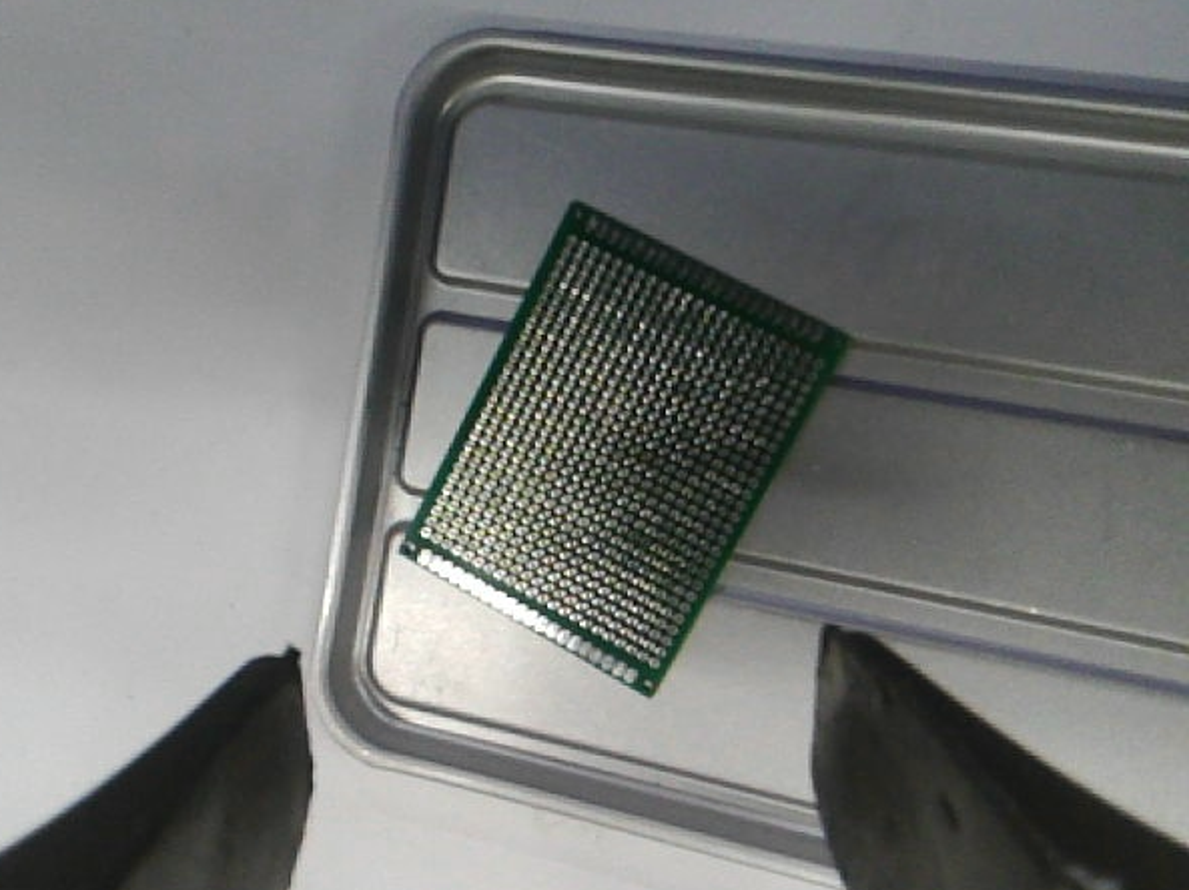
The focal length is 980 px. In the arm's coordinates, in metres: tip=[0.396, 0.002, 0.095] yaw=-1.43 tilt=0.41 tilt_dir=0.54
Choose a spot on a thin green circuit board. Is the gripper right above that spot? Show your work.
Thin green circuit board: at (648, 395)
Going straight down, the gripper lands at: (631, 613)
Gap right in the image: about 0.004 m
Gap up in the image: about 0.043 m
Image right, in the arm's axes = (cos(yaw), sin(yaw)) = (cos(-1.43), sin(-1.43)) = (0.140, -0.990)
Image up, in the arm's axes = (-sin(yaw), cos(yaw)) = (0.990, 0.140)
Move = gap right * image right + gap up * image up = 0.004 * (0.140, -0.990) + 0.043 * (0.990, 0.140) = (0.043, 0.002) m
Target = tip + move = (0.396, 0.002) + (0.043, 0.002) = (0.439, 0.004) m
Length of the move = sqrt(0.043^2 + 0.002^2) = 0.043 m
Lined up (within 0.02 m)? 0.043 >= 0.02, so no
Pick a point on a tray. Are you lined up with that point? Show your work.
Tray: at (977, 502)
Going straight down, the gripper lands at: (631, 613)
Gap right in the image: about 0.065 m
Gap up in the image: about 0.021 m
Image right, in the arm's axes = (cos(yaw), sin(yaw)) = (cos(-1.43), sin(-1.43)) = (0.140, -0.990)
Image up, in the arm's axes = (-sin(yaw), cos(yaw)) = (0.990, 0.140)
Move = gap right * image right + gap up * image up = 0.065 * (0.140, -0.990) + 0.021 * (0.990, 0.140) = (0.030, -0.061) m
Target = tip + move = (0.396, 0.002) + (0.030, -0.061) = (0.426, -0.059) m
Length of the move = sqrt(0.030^2 + (-0.061)^2) = 0.068 m
Lined up (within 0.02 m)? 0.068 >= 0.02, so no
